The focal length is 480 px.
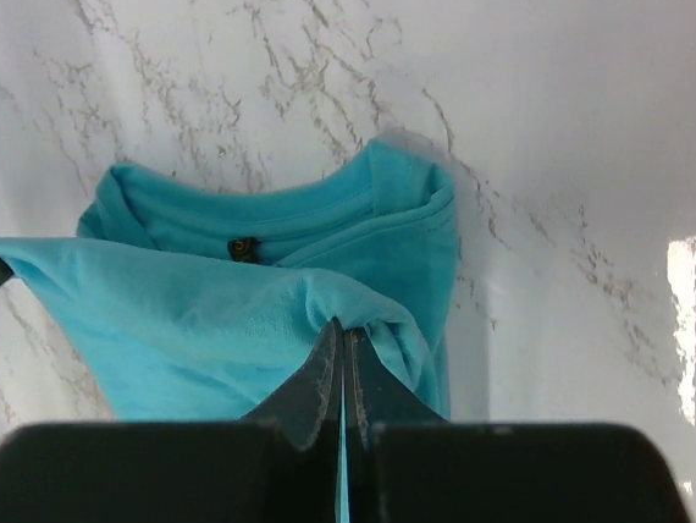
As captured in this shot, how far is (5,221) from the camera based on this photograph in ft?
1.151

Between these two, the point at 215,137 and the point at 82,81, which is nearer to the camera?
the point at 215,137

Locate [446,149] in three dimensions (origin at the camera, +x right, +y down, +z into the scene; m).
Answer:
(0.038, -0.043, 0.185)

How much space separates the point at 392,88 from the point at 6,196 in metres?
0.305

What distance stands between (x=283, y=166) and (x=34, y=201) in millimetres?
212

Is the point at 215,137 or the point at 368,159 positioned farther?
the point at 215,137

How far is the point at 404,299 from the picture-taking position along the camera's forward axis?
0.645 feet

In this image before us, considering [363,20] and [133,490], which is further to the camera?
[363,20]

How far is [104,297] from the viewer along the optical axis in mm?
205

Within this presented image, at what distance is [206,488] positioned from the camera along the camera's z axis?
31 mm

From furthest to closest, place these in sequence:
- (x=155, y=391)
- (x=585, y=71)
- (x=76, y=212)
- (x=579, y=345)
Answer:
(x=76, y=212) → (x=155, y=391) → (x=579, y=345) → (x=585, y=71)

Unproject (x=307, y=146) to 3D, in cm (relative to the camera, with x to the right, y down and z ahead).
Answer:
(-1.8, -5.1, 21.4)

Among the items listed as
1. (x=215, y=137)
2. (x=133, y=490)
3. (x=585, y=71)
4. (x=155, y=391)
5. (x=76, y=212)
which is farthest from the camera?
(x=76, y=212)

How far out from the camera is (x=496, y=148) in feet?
0.578

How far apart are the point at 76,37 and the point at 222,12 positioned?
10.8 cm

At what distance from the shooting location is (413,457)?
3.2 cm

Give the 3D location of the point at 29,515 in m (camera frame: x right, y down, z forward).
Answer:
(-0.020, 0.016, 0.030)

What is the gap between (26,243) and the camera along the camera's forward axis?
0.214 metres

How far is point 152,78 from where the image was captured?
248 millimetres

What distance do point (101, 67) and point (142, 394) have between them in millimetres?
183

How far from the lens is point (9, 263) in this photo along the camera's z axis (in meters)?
0.217

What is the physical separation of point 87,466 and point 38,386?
441 millimetres

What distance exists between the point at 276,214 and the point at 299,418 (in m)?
0.157
